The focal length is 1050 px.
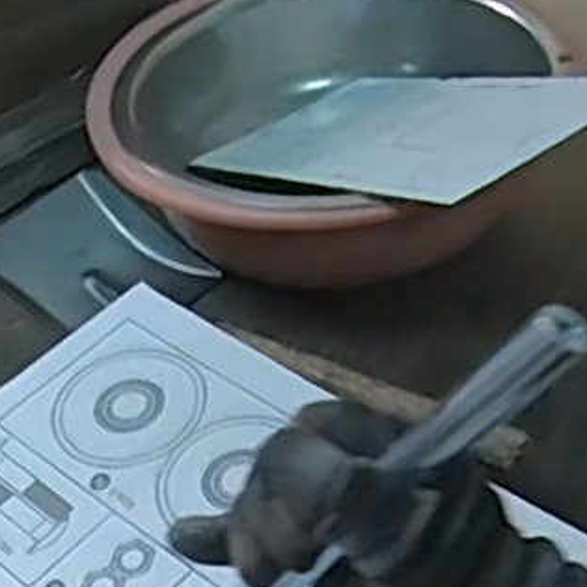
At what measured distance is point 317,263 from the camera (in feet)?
2.595

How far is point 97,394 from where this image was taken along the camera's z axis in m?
0.510

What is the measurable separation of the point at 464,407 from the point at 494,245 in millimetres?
600

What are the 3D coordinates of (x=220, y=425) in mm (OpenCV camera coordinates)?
(-34, 62, 490)

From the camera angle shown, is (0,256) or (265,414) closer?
(265,414)

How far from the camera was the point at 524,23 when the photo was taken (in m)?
0.873

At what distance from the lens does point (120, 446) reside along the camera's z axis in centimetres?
48.6

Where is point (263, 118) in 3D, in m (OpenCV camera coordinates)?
(-0.027, -0.155, 0.940)

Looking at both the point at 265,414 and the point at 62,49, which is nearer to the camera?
the point at 265,414

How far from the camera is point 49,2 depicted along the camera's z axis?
2.980 ft

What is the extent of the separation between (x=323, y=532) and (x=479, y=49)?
26.79 inches

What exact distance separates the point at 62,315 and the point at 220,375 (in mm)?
351

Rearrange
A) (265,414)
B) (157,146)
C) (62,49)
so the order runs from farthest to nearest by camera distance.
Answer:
(62,49)
(157,146)
(265,414)

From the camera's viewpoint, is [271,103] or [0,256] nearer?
[0,256]

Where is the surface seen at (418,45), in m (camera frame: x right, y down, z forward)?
(0.110, -0.218, 0.937)

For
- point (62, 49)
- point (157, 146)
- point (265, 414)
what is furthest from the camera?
point (62, 49)

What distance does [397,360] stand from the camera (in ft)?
2.597

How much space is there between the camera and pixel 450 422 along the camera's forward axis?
29.2cm

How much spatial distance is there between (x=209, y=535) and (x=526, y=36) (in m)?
0.638

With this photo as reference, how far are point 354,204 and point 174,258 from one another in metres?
0.233

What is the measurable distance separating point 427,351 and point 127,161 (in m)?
0.262

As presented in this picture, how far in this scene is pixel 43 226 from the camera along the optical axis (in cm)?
87.8

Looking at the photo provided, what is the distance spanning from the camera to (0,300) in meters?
0.847
